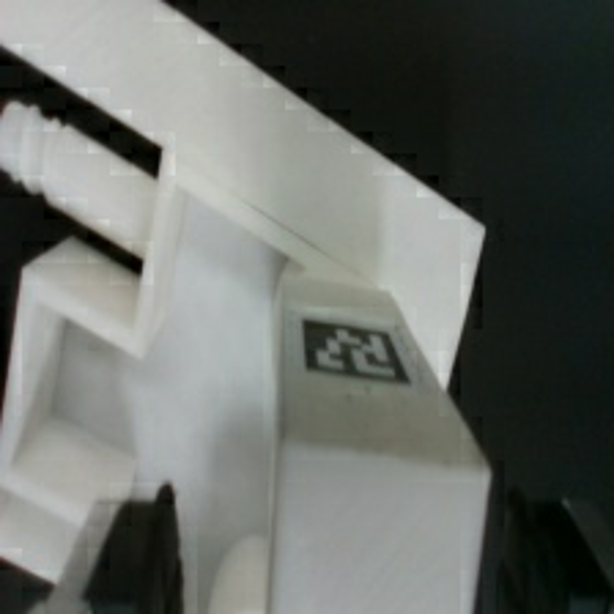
Kindly provide the distance between the tagged block at 371,439 and the flat white slab at 302,193. [m] A rough figure will do. Leave out the unit. -> 0.07
Say how much deeper the spot at pixel 23,80 sits than the tagged block at 371,439. [m] A rough figure will do. Leave out the unit. -> 0.07
From the camera, how far is the flat white slab at 302,193 (m)? A rough figure will do. Leave out the unit. -> 0.13
What's the distance from my viewpoint to the spot at pixel 387,396 (m)? A rough figure will do. Leave out the unit. -> 0.08
What distance separates the spot at pixel 223,100 from the camera (m)? A rough figure will do. Leave out the unit. -> 0.12
From the camera's point of view, is the spot at pixel 481,349 more than 0.09 metres away? Yes or no? -> yes
